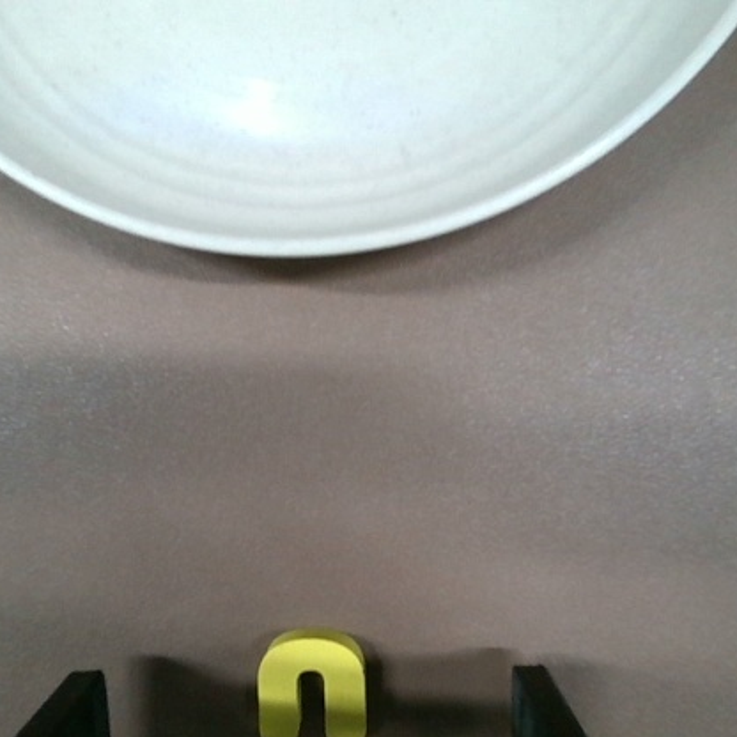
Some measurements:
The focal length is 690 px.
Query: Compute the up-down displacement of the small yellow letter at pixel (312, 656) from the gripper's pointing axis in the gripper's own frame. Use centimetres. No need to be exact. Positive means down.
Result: -1
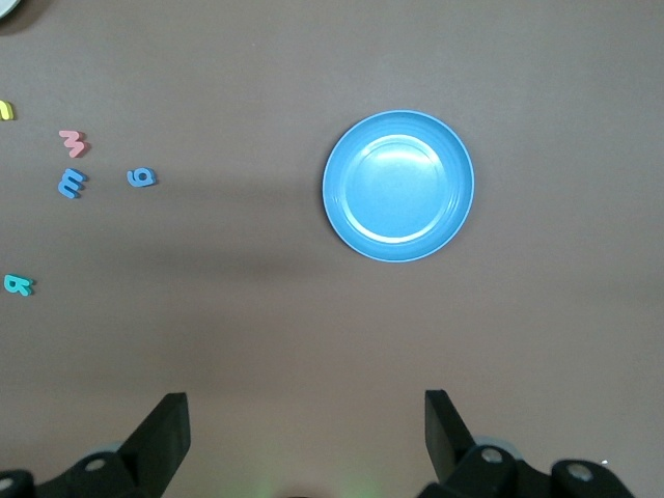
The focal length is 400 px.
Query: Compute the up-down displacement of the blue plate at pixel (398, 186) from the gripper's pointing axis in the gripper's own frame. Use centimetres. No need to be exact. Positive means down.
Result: -10
